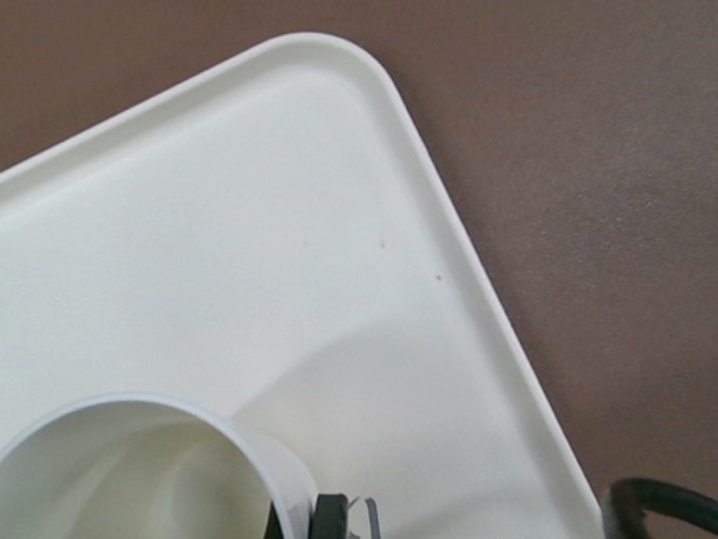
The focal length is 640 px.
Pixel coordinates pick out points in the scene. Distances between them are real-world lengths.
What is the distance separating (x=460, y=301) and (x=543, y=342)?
1.16 inches

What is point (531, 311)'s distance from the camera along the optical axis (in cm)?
20.7

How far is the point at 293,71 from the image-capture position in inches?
8.71

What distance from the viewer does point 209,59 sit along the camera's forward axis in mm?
230

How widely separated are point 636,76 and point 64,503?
219mm

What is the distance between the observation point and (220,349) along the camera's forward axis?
0.696 ft

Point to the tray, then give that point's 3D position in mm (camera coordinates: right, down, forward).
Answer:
(230,230), at (-44, -13, 218)

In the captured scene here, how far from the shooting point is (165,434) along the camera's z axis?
19.5cm

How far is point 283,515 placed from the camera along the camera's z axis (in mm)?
129

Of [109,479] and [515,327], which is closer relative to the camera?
[109,479]

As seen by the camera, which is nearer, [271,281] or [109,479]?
[109,479]

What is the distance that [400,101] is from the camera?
0.688 feet

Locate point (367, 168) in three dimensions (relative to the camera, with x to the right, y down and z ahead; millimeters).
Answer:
(3, -34, 216)

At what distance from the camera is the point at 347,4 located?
229 mm

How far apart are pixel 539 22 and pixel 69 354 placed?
0.649 ft

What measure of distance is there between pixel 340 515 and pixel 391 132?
0.124 m

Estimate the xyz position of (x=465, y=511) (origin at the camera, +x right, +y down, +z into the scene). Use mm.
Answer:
(34, 76, 197)
